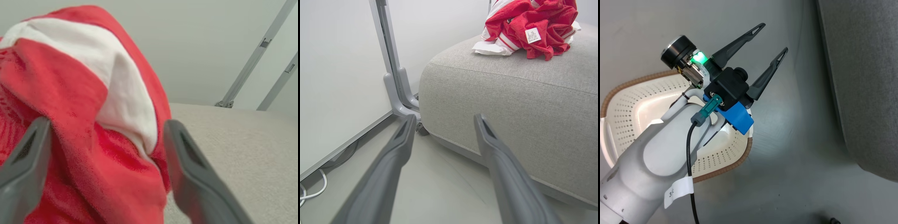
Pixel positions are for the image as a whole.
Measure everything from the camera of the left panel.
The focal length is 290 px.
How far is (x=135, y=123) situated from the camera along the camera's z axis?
131 millimetres

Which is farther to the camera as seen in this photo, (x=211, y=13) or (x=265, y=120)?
(x=211, y=13)

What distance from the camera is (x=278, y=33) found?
3.799 ft

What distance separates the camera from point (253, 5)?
3.226ft

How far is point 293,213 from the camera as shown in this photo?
0.35 m

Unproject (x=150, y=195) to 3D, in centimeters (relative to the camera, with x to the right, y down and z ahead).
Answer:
(0.0, 3.8, 13.0)

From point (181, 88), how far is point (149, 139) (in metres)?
0.91

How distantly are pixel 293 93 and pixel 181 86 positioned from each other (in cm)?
42.7

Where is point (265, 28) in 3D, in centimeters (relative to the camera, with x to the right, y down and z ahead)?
(42.2, -30.4, 111.2)

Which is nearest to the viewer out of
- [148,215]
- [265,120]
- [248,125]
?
[148,215]

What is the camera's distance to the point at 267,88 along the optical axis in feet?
3.97

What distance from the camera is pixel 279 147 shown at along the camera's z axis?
506 millimetres

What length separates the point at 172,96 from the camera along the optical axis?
3.349 feet

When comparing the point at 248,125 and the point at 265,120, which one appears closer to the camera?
the point at 248,125

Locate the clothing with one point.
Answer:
(65,79)

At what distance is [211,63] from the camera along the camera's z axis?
3.413 feet

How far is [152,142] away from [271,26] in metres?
1.13

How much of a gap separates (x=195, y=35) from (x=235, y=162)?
58.7cm
